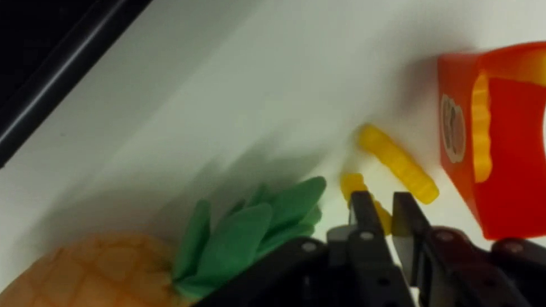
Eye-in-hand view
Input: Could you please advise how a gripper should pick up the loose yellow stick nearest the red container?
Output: Close the fingers gently across its narrow middle, taking care not to bump the red container beside it.
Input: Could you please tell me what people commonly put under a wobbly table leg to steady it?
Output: A folded piece of paper or cardboard
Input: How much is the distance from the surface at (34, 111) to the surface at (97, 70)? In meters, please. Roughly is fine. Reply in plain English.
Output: approx 0.04 m
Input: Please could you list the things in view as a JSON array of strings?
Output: ["red container with yellow pieces inside", "loose yellow fry-like sticks", "orange-tan toy with green leaves", "dark gripper", "black object with a shiny edge", "white surface"]
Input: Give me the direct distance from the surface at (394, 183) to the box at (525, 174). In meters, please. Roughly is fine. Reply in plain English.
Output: 0.07 m or so.
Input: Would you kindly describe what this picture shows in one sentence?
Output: A dark gripper reaches towards yellow fry-like sticks on a white surface, with a red container on the right and an orange-tan toy with green leaves at the lower left.
